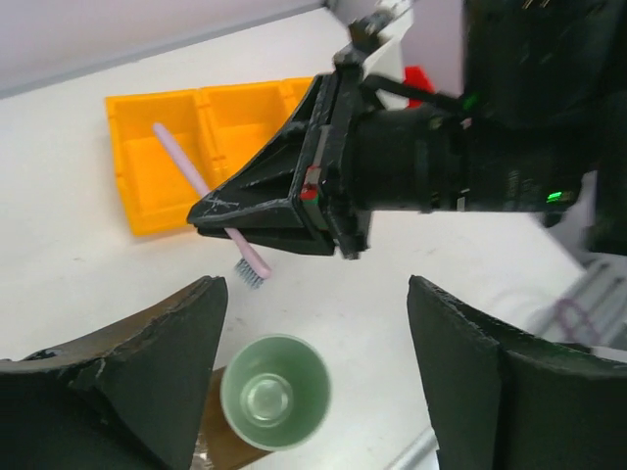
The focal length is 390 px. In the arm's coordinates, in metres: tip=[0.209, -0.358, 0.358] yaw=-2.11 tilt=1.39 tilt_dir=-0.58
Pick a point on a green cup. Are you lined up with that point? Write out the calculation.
Green cup: pixel (273, 392)
Where the gripper would land if lowered vertically: (252, 390)
Error right in the picture ~ 0.023 m
Error up in the picture ~ 0.000 m
Picture right, in the arm's axes = (cos(yaw), sin(yaw)) = (cos(-2.11), sin(-2.11)) = (-0.513, -0.858)
Picture up, in the arm's axes = (-sin(yaw), cos(yaw)) = (0.858, -0.513)
Move = error right * picture right + error up * picture up = 0.023 * (-0.513, -0.858) + 0.000 * (0.858, -0.513) = (-0.012, -0.020) m
Goal = tip + move = (0.209, -0.358) + (-0.012, -0.020) = (0.197, -0.378) m
Length of the move = sqrt((-0.012)**2 + (-0.020)**2) = 0.023 m
Lined up (within 0.02 m)? 0.023 >= 0.02, so no
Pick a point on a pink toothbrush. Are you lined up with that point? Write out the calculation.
Pink toothbrush: pixel (186, 162)
Where the gripper would land if lowered vertically: (252, 390)
Error right in the picture ~ -0.074 m
Error up in the picture ~ 0.118 m
Picture right, in the arm's axes = (cos(yaw), sin(yaw)) = (cos(-2.11), sin(-2.11)) = (-0.513, -0.858)
Picture up, in the arm's axes = (-sin(yaw), cos(yaw)) = (0.858, -0.513)
Move = error right * picture right + error up * picture up = -0.074 * (-0.513, -0.858) + 0.118 * (0.858, -0.513) = (0.139, 0.003) m
Goal = tip + move = (0.209, -0.358) + (0.139, 0.003) = (0.348, -0.355) m
Length of the move = sqrt(0.139**2 + 0.003**2) = 0.139 m
Lined up (within 0.02 m)? 0.139 >= 0.02, so no
